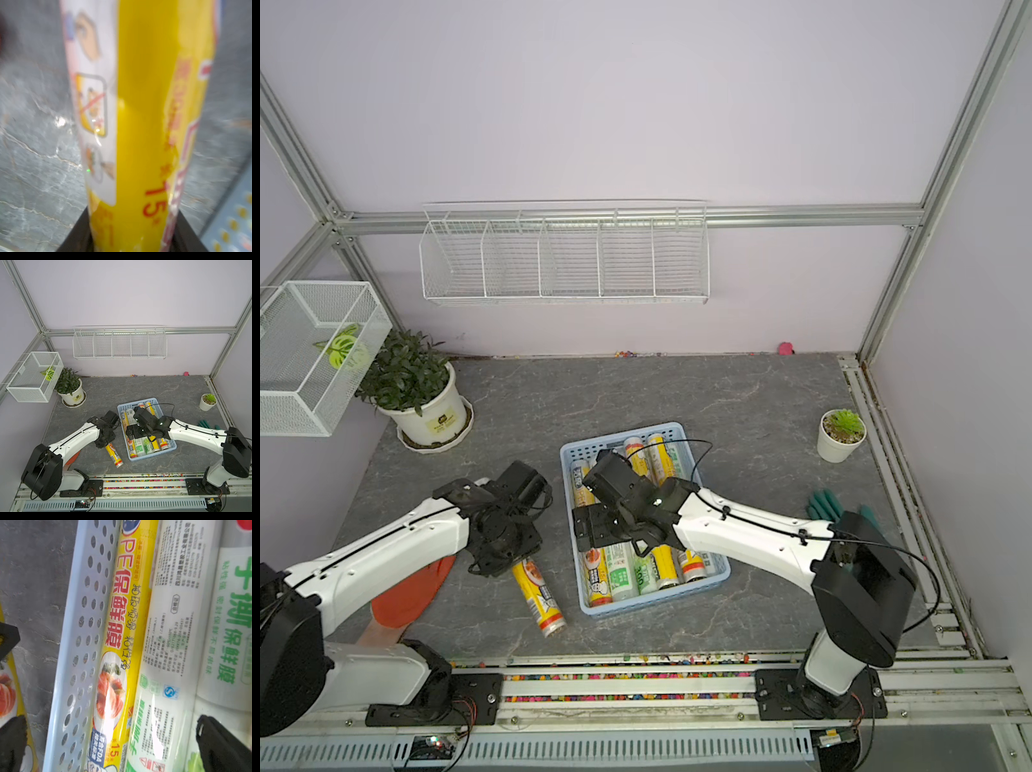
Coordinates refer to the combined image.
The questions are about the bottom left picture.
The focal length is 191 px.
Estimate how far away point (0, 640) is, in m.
0.173
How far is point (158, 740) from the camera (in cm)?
14.4
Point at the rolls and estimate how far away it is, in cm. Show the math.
Pixel: (172, 632)
Opposite edges: (147, 621), (205, 630)
Size in pixels = sqrt((205 - 147)^2 + (630 - 621)^2) = 59 px
Actual size ≈ 4.2 cm
Distance from the camera = focal length * actual size / size in pixels = 191 * 4.2 / 59 = 13.6 cm
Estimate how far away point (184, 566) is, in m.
0.141
